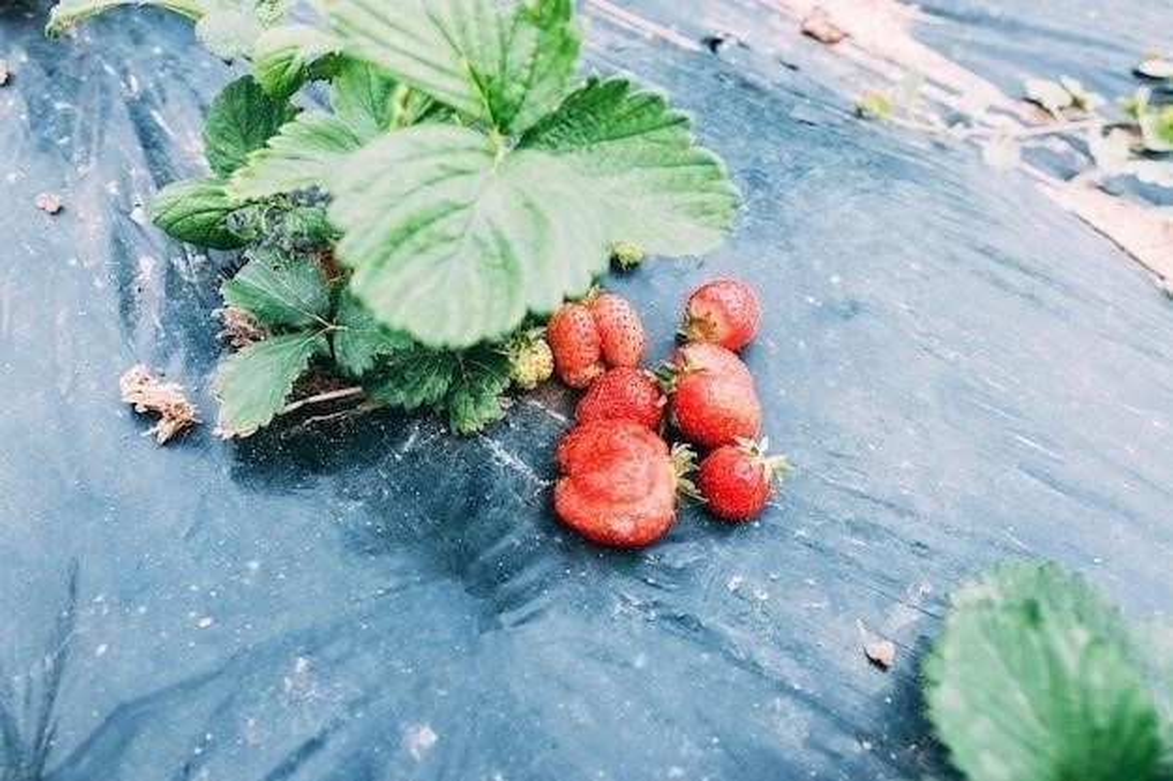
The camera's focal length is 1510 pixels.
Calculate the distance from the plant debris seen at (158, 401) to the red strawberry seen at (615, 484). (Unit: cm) Best guess: 15 cm.
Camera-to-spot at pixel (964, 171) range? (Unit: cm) It's 63 cm away.
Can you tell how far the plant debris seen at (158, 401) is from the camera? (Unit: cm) Around 48 cm.
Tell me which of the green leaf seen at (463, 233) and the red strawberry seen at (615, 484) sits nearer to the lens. That's the green leaf.
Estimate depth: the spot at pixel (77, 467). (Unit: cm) The spot at pixel (77, 467) sits about 48 cm away.
